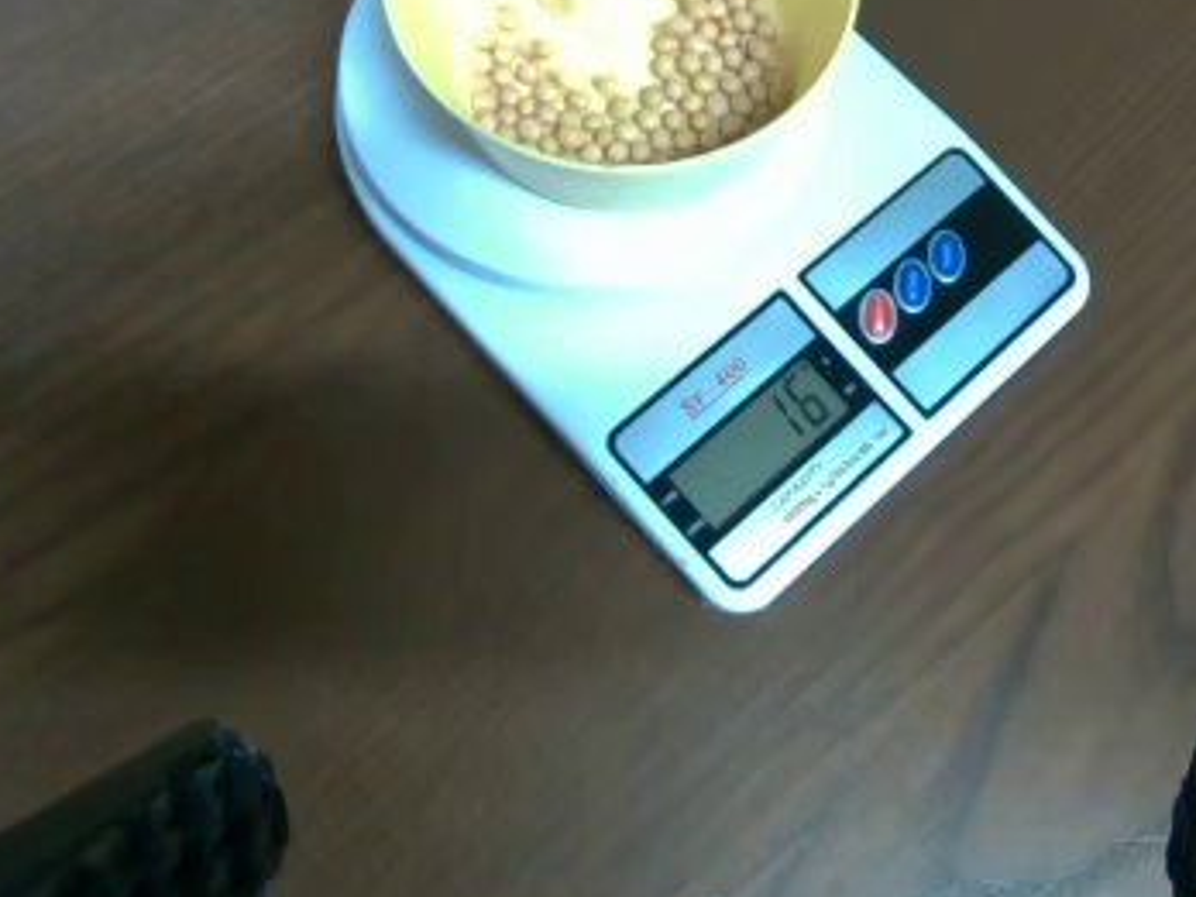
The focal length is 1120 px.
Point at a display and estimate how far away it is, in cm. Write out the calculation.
Location: (771, 434)
Opposite edges: (692, 501), (827, 384)
Span in the image = √((827 − 692)² + (501 − 384)²) = 179 px
Real span ≈ 5.1 cm
Distance from the camera = focal length × real span / span in the image = 1120 × 5.1 / 179 = 31.9 cm
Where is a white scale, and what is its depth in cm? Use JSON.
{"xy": [754, 341], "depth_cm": 31.7}
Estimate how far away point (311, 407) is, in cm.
32.3
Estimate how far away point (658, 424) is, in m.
0.308
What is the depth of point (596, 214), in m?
0.300
